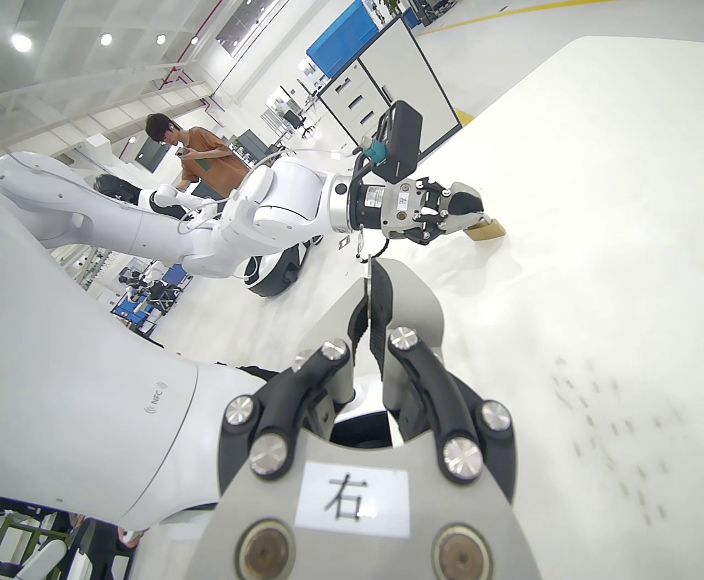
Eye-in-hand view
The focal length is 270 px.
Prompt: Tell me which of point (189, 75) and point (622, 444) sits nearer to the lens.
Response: Point (622, 444).

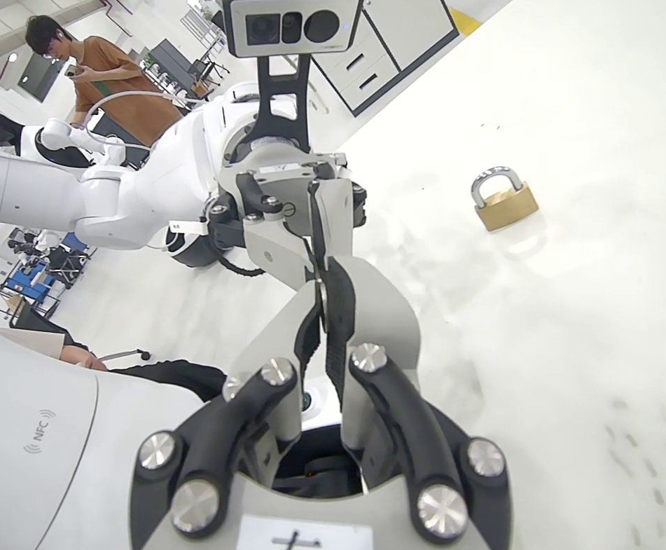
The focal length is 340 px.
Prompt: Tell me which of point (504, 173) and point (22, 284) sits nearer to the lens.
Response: Point (504, 173).

